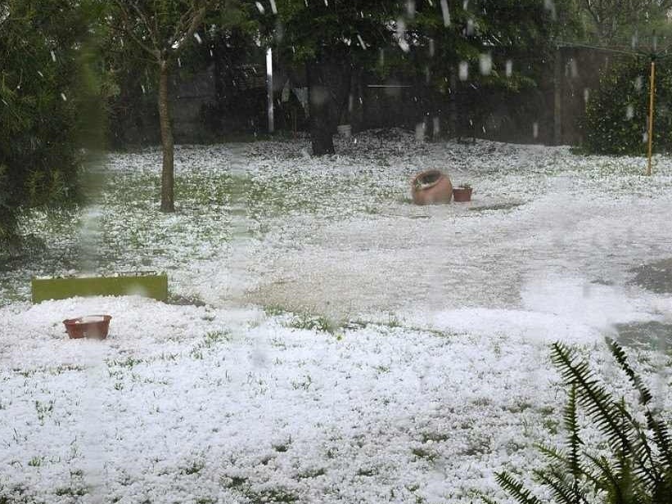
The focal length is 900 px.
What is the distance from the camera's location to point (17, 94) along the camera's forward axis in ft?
27.7

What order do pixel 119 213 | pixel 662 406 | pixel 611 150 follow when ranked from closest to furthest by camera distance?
pixel 662 406 → pixel 119 213 → pixel 611 150

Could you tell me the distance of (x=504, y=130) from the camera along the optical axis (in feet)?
73.1

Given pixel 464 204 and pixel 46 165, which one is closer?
pixel 46 165

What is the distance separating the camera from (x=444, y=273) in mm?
8712

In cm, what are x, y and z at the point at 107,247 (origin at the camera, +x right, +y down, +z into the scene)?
(-261, -5, 1034)

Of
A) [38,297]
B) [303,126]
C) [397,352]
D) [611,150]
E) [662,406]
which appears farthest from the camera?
[303,126]

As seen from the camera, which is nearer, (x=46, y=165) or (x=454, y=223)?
(x=46, y=165)

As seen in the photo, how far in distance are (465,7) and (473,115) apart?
412 centimetres

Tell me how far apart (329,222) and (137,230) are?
253 centimetres

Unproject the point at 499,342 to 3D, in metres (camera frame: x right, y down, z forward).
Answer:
(1.14, 0.63, 6.27)

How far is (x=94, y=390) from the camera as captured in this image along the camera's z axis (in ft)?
17.6

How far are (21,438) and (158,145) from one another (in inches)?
709

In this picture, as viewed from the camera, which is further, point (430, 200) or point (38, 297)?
point (430, 200)

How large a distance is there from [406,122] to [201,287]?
15658mm

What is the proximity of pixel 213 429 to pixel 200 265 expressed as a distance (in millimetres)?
4755

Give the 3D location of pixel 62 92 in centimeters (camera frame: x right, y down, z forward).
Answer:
(-266, -156, 880)

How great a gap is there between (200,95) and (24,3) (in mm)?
14602

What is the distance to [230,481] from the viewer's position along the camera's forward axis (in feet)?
13.3

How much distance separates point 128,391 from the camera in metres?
5.33

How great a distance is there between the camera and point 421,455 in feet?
14.1

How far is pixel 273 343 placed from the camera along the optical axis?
6.34 m

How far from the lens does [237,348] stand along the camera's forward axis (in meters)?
6.23
